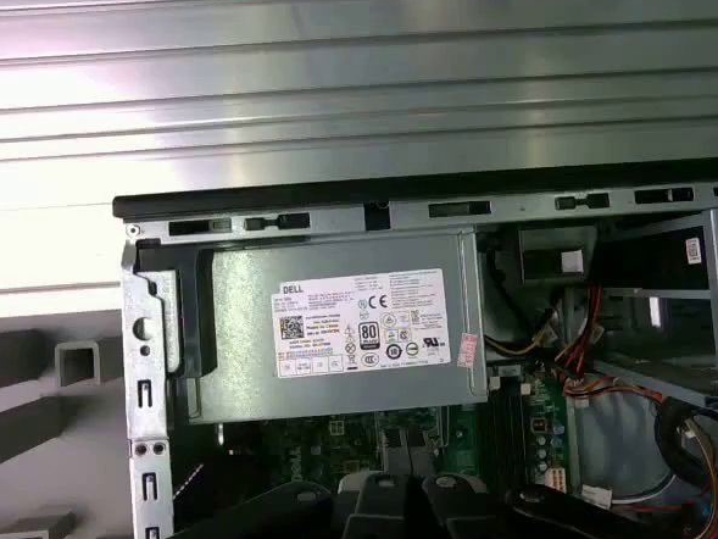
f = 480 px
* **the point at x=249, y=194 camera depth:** 21cm
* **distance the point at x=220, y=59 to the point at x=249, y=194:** 23cm
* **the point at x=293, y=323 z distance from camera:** 22cm
